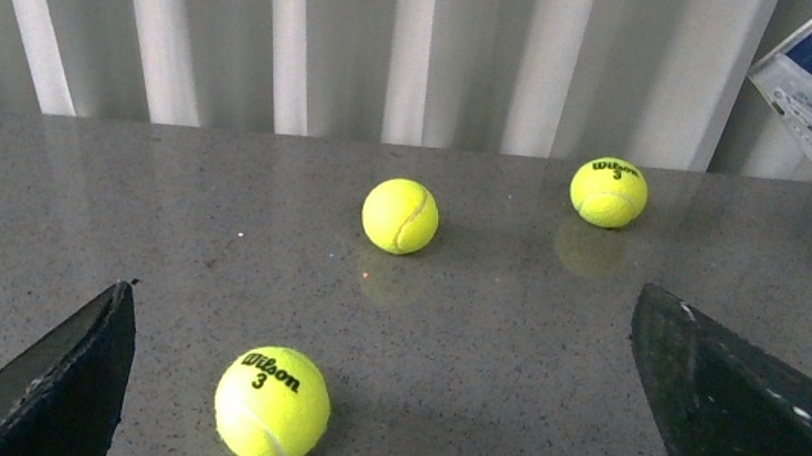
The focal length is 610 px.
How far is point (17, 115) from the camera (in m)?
0.76
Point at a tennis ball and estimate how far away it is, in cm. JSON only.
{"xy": [270, 394], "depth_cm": 34.1}
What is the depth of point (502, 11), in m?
0.66
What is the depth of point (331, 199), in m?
0.63
